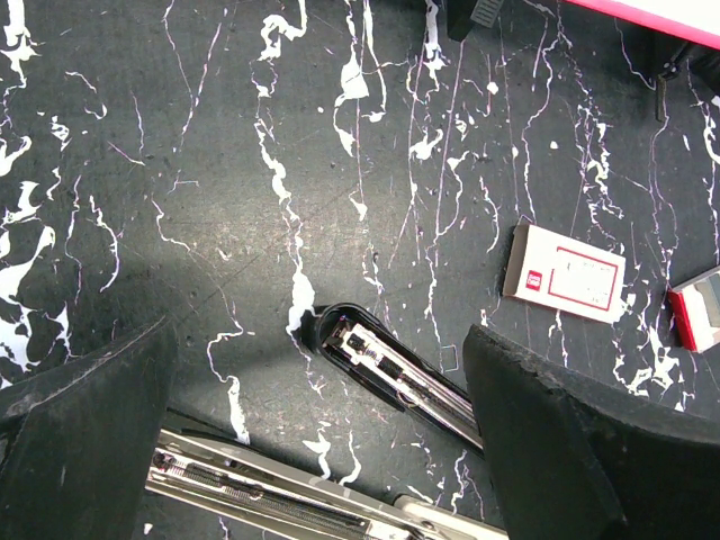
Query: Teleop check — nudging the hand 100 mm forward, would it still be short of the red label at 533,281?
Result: No.
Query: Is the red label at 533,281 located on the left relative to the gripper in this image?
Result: No.
